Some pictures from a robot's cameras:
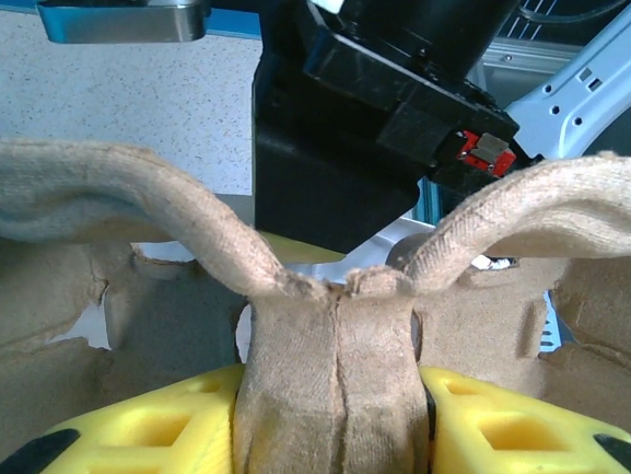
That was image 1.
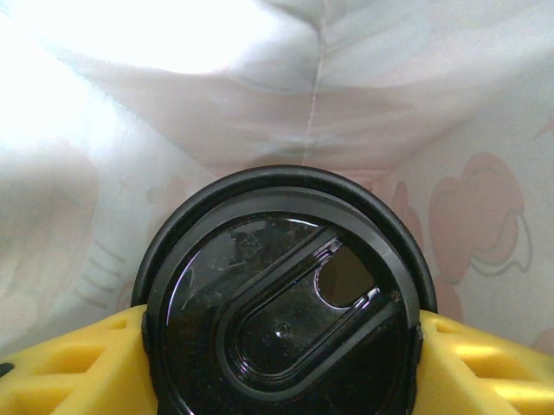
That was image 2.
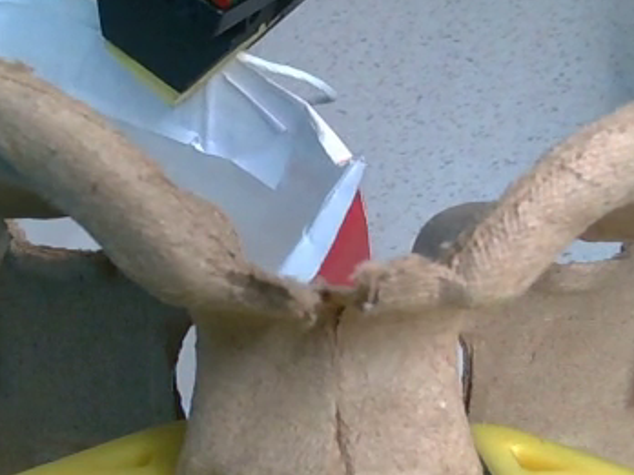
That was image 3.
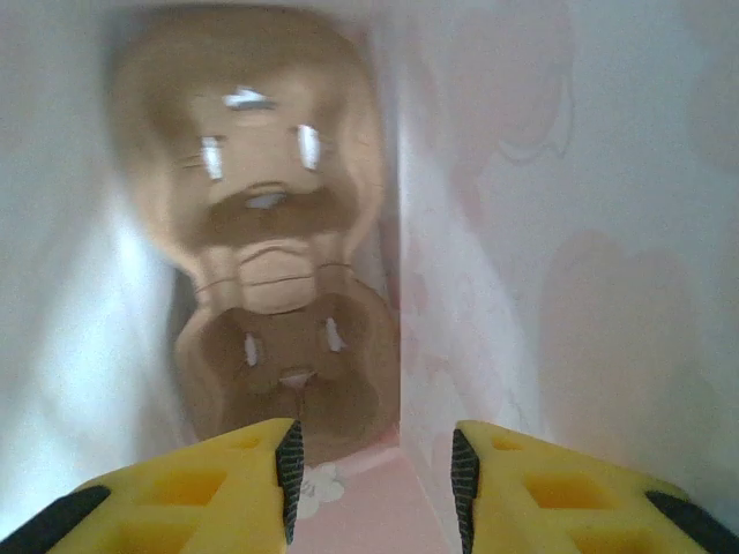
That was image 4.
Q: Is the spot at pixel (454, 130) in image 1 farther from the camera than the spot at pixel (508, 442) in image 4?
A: Yes
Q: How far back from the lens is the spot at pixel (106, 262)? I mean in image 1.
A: 4.1 inches
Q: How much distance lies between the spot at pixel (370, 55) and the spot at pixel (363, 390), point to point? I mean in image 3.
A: 22.9 inches
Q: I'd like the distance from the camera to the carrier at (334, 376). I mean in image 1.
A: 2.6 inches
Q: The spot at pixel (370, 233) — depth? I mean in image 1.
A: 5.9 inches
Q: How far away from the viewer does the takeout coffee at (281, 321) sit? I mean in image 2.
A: 3.3 inches
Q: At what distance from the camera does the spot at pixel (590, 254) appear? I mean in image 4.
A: 3.1 inches
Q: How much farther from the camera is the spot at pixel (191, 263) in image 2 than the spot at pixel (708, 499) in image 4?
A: 0.9 inches
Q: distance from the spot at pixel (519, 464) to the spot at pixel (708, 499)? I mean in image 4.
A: 1.0 inches
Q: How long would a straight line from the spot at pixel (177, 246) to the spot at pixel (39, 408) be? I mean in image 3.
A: 2.5 inches
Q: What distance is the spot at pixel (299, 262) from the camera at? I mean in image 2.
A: 3.3 inches
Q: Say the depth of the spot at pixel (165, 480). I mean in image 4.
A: 2.6 inches
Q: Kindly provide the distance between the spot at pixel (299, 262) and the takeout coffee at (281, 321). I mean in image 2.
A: 0.6 inches
